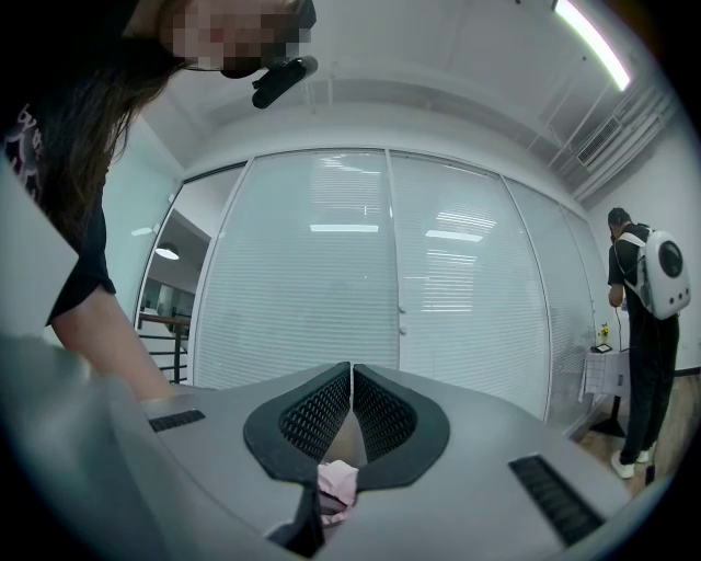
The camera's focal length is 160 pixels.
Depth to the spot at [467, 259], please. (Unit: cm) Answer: The spot at [467, 259] sits about 80.7 cm away.
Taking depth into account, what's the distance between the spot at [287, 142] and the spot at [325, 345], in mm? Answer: About 1576 mm apart.
